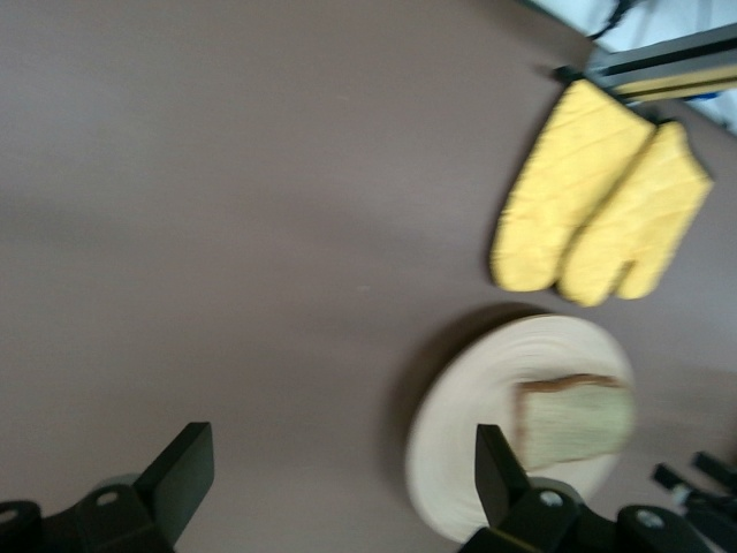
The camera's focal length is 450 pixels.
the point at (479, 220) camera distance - 18.7 inches.
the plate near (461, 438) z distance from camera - 20.5 inches.
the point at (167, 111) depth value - 14.0 inches.
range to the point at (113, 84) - 13.4 inches.
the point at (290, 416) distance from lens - 18.0 inches.
